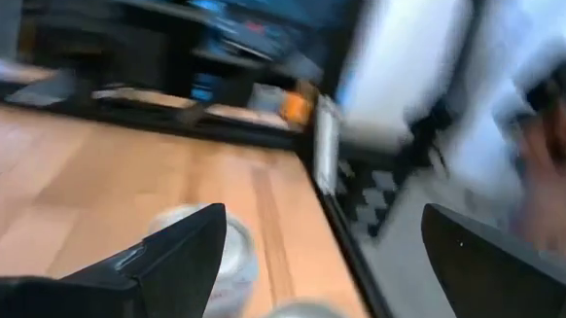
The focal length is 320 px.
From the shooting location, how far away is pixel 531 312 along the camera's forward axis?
61 mm

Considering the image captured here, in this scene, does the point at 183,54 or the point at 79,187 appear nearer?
the point at 79,187

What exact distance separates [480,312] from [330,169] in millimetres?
426

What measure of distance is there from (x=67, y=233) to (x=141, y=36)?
644 millimetres

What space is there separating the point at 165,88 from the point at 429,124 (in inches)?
26.02

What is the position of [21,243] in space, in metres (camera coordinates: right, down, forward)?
(-0.227, 0.073, 0.272)

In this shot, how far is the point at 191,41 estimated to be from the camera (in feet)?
2.679

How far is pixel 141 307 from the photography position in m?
0.058

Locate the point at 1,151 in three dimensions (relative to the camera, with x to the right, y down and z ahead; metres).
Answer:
(-0.330, -0.009, 0.369)

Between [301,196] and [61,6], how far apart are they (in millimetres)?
400

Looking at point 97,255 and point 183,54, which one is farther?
point 183,54

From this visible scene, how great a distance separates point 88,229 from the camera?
302mm

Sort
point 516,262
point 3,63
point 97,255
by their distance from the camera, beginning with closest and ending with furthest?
1. point 516,262
2. point 97,255
3. point 3,63

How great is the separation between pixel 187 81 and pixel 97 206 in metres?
0.589

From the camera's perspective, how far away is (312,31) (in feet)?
1.586

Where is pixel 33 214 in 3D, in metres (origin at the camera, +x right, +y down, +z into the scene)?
(-0.240, 0.053, 0.302)

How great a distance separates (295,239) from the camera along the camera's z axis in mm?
368

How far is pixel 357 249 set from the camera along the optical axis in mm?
374

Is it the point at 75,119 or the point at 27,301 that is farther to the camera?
the point at 75,119

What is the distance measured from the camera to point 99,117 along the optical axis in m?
0.481

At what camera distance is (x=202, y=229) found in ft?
0.276

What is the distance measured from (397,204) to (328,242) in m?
0.330

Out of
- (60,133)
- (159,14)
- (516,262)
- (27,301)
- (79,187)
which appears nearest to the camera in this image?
(27,301)
